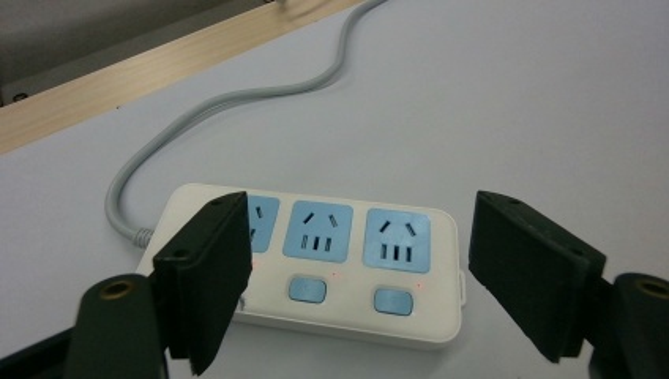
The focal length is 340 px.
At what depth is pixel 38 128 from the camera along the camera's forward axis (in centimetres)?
31.2

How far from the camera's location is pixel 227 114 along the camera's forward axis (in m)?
0.280

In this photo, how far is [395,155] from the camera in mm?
251

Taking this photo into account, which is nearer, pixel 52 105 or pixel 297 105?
pixel 297 105

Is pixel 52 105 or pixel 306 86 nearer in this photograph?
pixel 306 86

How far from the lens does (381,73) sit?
0.302m

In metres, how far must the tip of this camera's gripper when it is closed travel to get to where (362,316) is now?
0.073

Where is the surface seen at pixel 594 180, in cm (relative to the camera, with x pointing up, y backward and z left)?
(0.6, -23.4, -18.0)

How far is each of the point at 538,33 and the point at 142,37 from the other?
75.17 inches

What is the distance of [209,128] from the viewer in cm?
27.3

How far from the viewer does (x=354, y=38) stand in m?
0.332

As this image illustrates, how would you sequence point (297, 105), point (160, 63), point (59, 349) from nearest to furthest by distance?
point (59, 349) → point (297, 105) → point (160, 63)

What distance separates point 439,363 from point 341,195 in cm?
11.5

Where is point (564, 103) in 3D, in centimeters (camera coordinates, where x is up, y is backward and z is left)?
(7.0, -27.6, -18.8)

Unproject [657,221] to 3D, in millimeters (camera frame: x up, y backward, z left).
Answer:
(-21, -216, -206)

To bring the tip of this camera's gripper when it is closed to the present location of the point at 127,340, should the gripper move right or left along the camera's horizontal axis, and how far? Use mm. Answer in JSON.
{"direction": "left", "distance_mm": 43}

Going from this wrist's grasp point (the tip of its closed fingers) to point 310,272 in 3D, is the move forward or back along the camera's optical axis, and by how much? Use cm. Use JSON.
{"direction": "forward", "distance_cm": 6.2}

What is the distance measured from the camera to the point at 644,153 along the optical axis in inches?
9.68

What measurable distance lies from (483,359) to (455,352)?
1.4 cm

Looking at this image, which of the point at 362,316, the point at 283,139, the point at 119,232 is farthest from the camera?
the point at 283,139

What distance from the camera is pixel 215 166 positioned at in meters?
0.251

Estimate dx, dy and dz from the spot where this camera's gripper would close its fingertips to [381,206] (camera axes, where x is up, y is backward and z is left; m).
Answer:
(-0.003, -0.081, -0.016)

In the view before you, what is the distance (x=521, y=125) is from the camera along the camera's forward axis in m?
0.264

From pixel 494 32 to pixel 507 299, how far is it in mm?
327

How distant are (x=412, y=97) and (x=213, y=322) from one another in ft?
0.829

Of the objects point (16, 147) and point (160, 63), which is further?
point (160, 63)

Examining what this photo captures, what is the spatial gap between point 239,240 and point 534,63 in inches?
12.73
